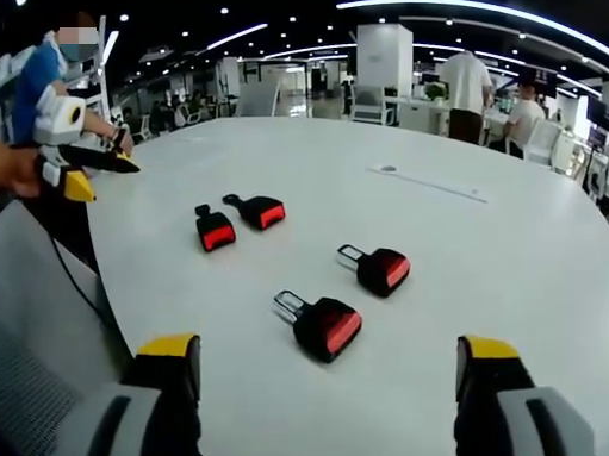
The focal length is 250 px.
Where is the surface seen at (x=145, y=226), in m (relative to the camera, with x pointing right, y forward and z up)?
(-0.305, 0.415, 0.002)

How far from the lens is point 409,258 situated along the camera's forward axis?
0.30 metres

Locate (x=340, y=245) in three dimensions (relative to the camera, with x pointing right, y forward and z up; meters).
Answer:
(0.048, 0.337, -0.024)

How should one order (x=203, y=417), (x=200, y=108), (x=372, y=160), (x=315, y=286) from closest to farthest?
(x=203, y=417), (x=315, y=286), (x=372, y=160), (x=200, y=108)

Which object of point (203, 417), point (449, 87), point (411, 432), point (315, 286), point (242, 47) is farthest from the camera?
point (242, 47)

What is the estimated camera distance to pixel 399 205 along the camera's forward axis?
1.382 ft

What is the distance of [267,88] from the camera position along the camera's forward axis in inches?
62.53

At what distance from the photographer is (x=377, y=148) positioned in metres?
0.74

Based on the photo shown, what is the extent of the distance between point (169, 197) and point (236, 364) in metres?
0.45

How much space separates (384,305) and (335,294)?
5.4 cm

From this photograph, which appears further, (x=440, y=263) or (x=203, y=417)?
(x=440, y=263)

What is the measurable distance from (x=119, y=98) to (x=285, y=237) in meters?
7.42

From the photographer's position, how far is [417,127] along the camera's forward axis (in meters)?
2.89

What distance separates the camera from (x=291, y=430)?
14.5 cm

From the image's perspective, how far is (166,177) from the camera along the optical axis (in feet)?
2.12

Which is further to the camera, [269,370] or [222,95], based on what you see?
[222,95]

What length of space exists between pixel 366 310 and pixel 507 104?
4920 mm

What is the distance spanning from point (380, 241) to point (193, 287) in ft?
0.83

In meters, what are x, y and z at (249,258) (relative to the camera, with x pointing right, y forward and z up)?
(-0.072, 0.324, -0.041)

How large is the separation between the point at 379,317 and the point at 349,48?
23.291 ft

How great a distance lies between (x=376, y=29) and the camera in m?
3.87

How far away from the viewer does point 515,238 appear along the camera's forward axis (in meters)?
0.31

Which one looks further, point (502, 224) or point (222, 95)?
point (222, 95)
